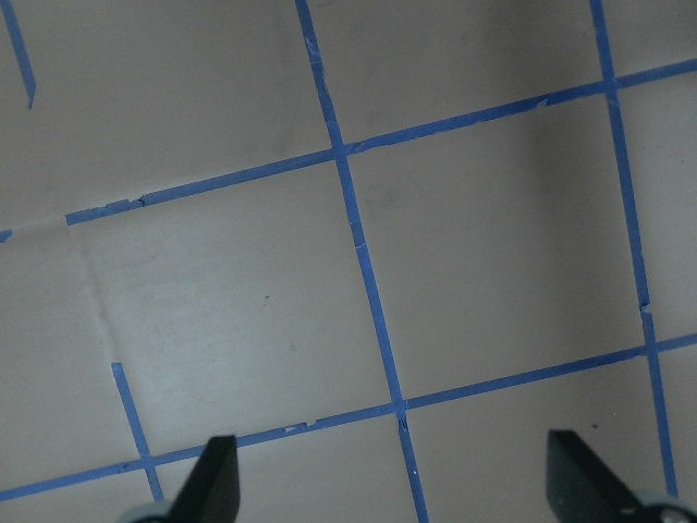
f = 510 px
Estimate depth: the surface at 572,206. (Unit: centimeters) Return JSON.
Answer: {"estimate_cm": 45}
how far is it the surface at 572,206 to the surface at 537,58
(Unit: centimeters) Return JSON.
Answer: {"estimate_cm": 13}
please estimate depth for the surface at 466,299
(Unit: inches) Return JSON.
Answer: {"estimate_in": 18}
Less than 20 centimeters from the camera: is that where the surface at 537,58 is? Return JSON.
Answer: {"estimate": false}
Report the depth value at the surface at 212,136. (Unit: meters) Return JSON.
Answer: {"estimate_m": 0.44}
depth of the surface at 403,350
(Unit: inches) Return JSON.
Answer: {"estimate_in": 18}
